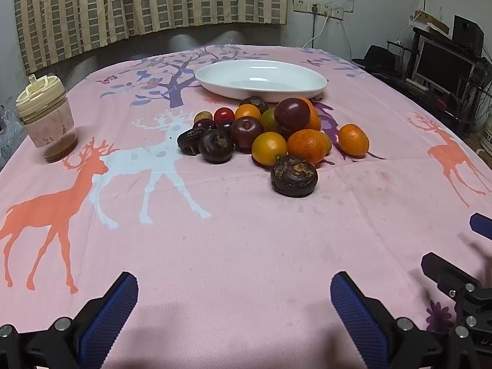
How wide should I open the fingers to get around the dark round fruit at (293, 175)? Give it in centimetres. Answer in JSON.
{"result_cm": 4.2}

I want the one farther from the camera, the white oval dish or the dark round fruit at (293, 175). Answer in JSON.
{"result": "white oval dish"}

